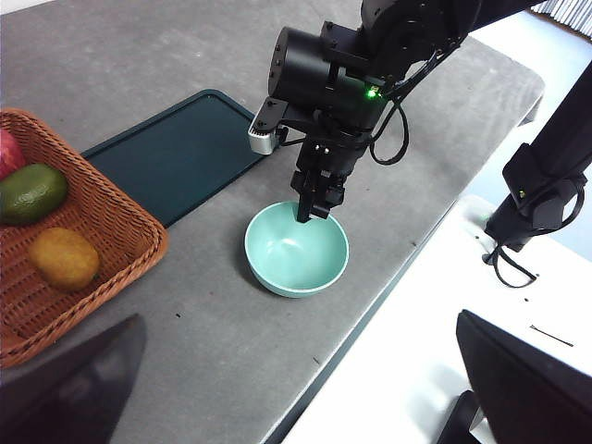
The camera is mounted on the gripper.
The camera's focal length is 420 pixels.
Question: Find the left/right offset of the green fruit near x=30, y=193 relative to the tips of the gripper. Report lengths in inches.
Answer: 12 inches left

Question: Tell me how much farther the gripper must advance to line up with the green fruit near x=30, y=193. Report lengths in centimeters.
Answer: ~33 centimeters

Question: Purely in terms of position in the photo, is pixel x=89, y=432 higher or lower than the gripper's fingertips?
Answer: lower

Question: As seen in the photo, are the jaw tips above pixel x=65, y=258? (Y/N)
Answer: N

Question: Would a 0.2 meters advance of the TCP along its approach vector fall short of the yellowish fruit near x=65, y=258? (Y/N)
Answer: Y

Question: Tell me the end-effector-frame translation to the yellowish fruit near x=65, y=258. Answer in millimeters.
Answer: 236 millimeters left, 109 millimeters down and 274 millimeters forward

